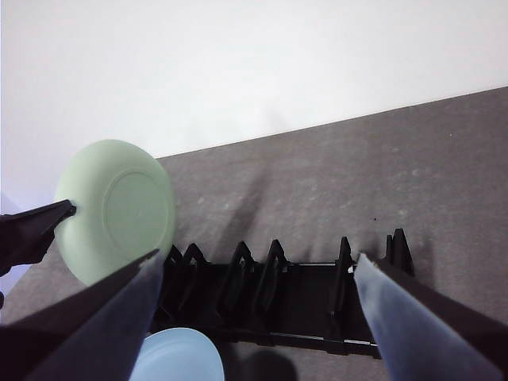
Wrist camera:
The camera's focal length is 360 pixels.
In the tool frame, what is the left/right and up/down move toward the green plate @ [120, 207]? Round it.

left: 0.17 m / down: 0.10 m

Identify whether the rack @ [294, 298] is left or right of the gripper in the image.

right

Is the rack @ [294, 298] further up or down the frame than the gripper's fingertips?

down

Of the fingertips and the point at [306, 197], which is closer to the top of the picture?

the point at [306, 197]

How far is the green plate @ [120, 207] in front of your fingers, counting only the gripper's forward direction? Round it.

0.27 m

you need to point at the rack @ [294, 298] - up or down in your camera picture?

down

